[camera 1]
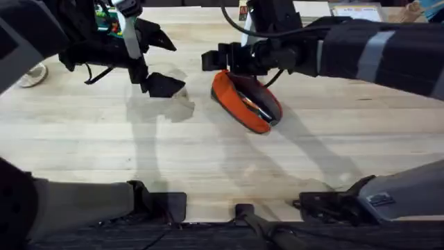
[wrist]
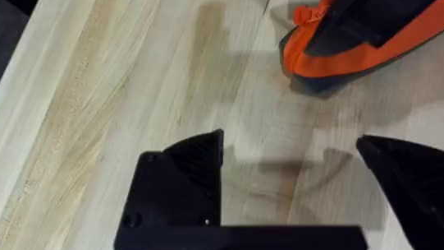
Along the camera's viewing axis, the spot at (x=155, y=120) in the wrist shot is 35.5 cm out.
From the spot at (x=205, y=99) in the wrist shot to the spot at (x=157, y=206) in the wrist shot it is 22.7 cm.
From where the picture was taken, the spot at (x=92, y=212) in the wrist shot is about 34.3 cm away.
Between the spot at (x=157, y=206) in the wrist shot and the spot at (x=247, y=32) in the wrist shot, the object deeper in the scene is the spot at (x=247, y=32) in the wrist shot.
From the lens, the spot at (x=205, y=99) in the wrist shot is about 35.0 cm away.
